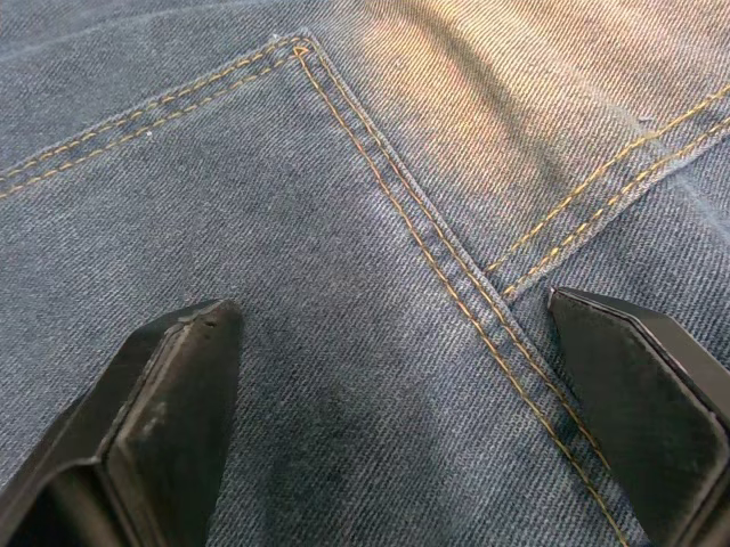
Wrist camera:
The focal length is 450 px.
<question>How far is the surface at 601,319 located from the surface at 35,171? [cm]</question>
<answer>About 13.7 centimetres</answer>
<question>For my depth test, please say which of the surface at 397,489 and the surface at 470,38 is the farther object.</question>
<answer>The surface at 470,38</answer>
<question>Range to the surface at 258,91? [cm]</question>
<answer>About 12.2 centimetres</answer>
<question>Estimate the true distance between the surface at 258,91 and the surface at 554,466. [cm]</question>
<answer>About 11.5 centimetres</answer>
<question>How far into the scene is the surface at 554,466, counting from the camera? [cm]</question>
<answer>About 8.7 centimetres</answer>
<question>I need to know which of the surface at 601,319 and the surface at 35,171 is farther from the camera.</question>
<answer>The surface at 35,171</answer>
